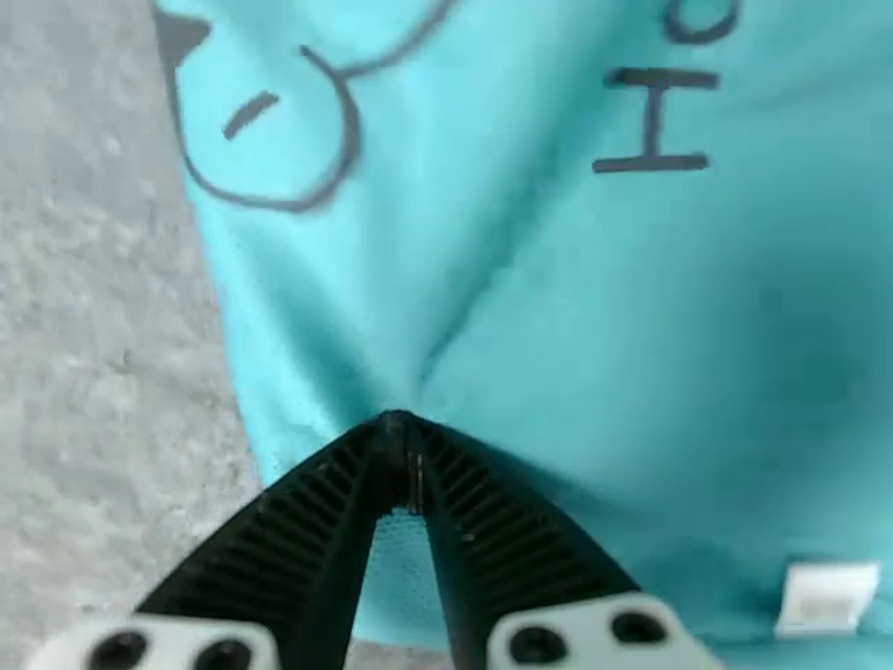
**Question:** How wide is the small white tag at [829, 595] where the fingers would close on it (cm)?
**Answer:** 1.7 centimetres

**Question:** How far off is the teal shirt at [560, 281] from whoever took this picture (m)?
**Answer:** 0.116 metres

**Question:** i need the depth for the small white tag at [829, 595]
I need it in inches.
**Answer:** 4.8 inches

